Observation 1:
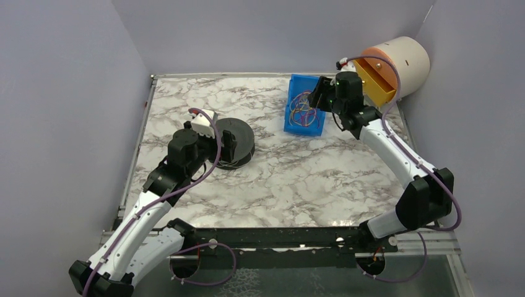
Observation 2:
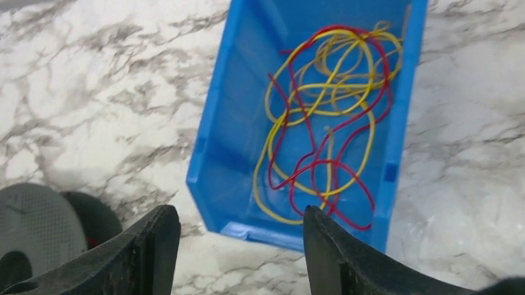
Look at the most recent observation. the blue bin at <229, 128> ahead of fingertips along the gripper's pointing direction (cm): 15.5
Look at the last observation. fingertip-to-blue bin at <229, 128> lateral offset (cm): left by 1.4
